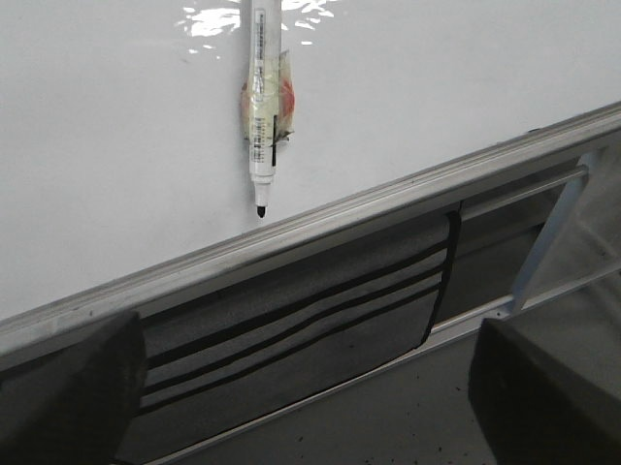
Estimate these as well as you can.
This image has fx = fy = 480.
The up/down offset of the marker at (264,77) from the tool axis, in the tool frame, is 5.1 cm up.
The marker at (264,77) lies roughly 16.6 cm from the fingertips.
